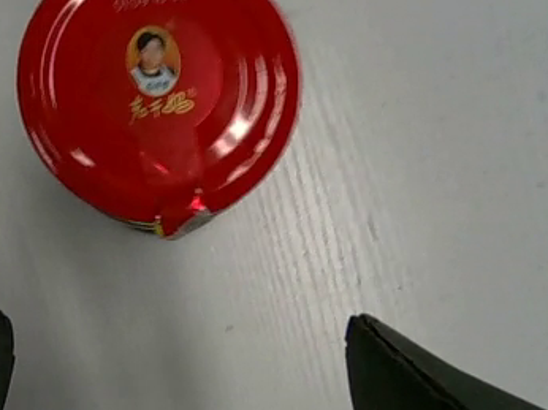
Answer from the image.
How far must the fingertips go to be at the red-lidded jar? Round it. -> 6 cm
